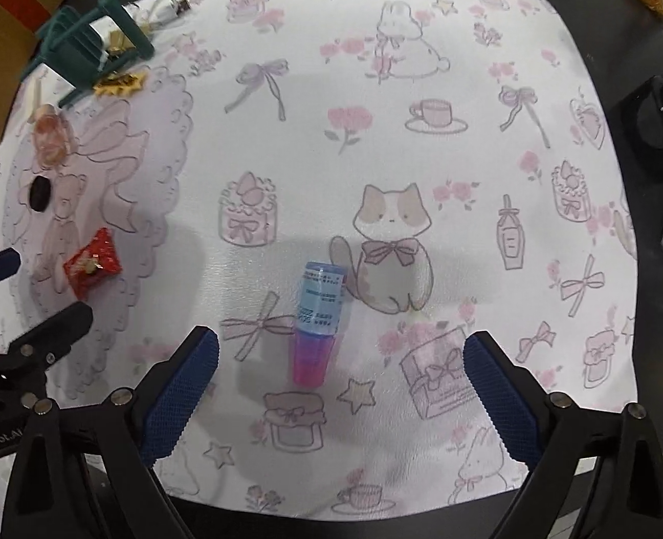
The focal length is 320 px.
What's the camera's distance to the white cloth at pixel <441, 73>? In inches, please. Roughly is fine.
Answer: 6 in
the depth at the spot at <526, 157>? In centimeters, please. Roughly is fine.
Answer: 15 cm
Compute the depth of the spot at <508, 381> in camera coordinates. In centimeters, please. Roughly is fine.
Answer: 8 cm
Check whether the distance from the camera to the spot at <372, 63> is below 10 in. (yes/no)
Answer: yes
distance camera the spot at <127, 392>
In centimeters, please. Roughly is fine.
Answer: 7 cm
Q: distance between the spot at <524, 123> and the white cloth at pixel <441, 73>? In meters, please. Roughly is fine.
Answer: 0.06 m
